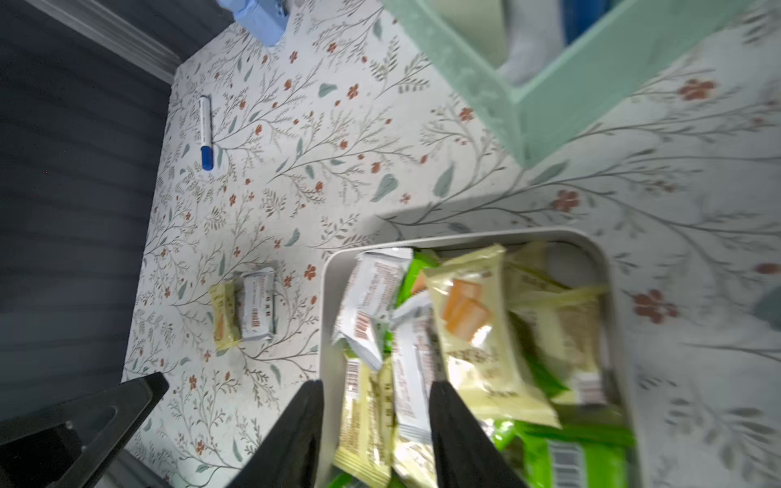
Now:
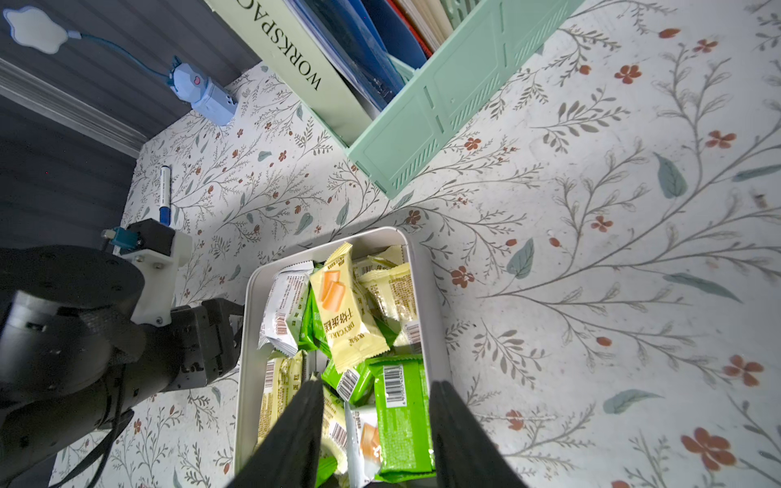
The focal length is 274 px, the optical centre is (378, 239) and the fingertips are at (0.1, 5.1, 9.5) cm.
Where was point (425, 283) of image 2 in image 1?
[616, 322]
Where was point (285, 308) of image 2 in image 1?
[370, 306]
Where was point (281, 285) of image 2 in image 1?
[366, 273]
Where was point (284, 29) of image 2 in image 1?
out of view
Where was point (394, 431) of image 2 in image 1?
out of view
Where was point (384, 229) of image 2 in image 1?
[557, 230]
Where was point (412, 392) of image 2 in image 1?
[596, 486]
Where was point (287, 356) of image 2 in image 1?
[373, 365]
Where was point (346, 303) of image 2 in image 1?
[489, 338]
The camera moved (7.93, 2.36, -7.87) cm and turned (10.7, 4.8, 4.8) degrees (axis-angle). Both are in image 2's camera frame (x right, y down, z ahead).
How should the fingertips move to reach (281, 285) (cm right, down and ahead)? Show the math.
In image 1: (366, 273)
Lens distortion: small
Corrected for the turn = (366, 273) rotated by (-10.7, -4.8, -4.8) degrees = (347, 329)
Shift in x = 347 - 281 = 66 px
Pixels from centre = 347 - 378 = -31 px
Depth = (focal length * move right - pixels from centre * move ahead) / shift = (274 * 7.93 - (-31) * (-7.87)) / 66 = (2172.82 - 243.97) / 66 = 1928.85 / 66 = 29.2 cm
Right of the camera: about -10.3 cm
Down from the camera: about 4.6 cm
Offset = (right, down, depth) - fingertips = (-10.3, 4.6, 29.2) - (0.1, 5.1, 9.5) = (-10.4, -0.5, 19.7) cm
Is that point where the fingertips would close? no
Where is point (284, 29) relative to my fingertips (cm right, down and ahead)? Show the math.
In image 1: out of view, so can't triangulate
Estimated depth: about 22.1 cm
Right of the camera: about -7.5 cm
Down from the camera: about -15.8 cm
Offset = (right, down, depth) - fingertips = (-7.5, -15.8, 22.1) - (0.1, 5.1, 9.5) = (-7.6, -20.9, 12.6) cm
Is that point where the fingertips would close? no
